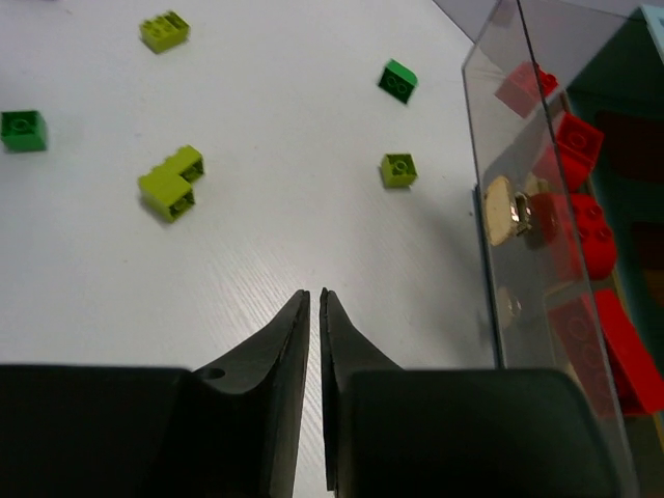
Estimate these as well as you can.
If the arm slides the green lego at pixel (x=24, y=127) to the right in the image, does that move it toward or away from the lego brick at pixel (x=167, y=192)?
toward
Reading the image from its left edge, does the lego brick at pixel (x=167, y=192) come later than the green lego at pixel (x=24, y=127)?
yes
